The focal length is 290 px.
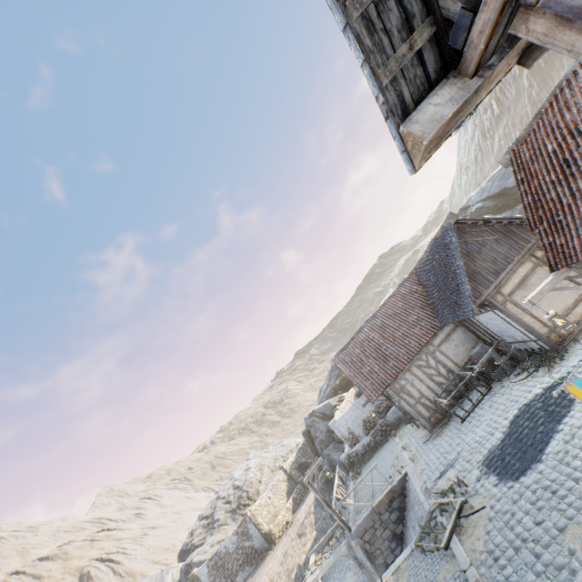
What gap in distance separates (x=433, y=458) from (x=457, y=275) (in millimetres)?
7793

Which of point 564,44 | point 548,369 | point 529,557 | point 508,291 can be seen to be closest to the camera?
point 564,44

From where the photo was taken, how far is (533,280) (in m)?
11.2

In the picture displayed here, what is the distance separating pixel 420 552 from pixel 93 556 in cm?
6762

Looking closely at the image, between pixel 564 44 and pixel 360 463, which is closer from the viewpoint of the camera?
pixel 564 44

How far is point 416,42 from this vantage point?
2096 millimetres

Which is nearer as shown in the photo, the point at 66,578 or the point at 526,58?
the point at 526,58

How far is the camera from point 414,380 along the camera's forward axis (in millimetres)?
14938

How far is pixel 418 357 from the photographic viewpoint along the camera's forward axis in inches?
595

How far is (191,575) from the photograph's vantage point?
76.2ft

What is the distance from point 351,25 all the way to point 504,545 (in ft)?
32.6

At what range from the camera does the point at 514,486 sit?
302 inches

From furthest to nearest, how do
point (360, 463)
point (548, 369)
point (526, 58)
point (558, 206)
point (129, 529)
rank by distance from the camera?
point (129, 529)
point (360, 463)
point (548, 369)
point (558, 206)
point (526, 58)

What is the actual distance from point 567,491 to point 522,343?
23.5 ft

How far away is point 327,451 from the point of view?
27953 mm

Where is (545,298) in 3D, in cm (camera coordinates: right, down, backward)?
(955, 29, -1094)

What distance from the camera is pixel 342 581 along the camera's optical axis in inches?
712

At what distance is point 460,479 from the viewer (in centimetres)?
933

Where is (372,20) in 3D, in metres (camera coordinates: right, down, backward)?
(0.54, -1.80, -1.94)

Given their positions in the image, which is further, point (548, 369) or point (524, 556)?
point (548, 369)

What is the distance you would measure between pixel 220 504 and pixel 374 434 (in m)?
23.8

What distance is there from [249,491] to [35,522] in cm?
8054

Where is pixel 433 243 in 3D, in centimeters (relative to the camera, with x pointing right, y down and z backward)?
(685, -230, -1400)
